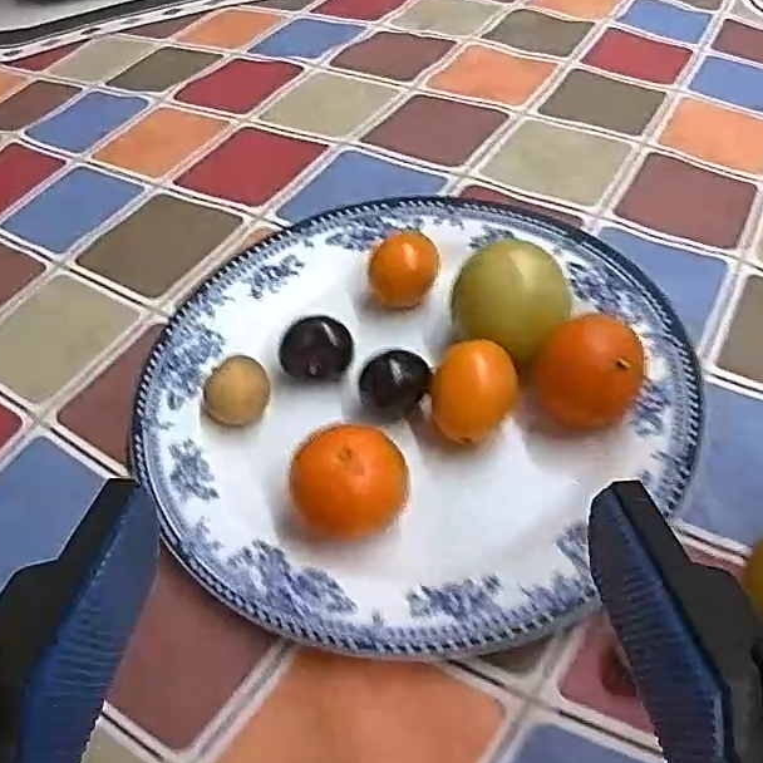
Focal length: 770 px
Claim one says the blue-and-white plate at x=482, y=566 is the smaller object; claim two says the large orange at x=350, y=474 is the smaller object. Which is wrong, claim one or claim two?
=> Claim one
Lit by the same flash from equal distance, which of the large orange at x=350, y=474 or the blue-and-white plate at x=482, y=566 would block less of the light?
=> The large orange
